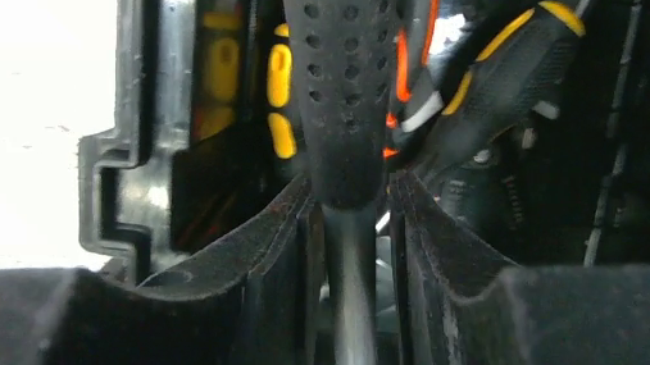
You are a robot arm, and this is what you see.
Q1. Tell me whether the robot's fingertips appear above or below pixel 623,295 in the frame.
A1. above

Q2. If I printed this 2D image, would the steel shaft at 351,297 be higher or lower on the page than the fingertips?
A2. lower

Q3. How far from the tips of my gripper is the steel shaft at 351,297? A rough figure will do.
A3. 4 centimeters

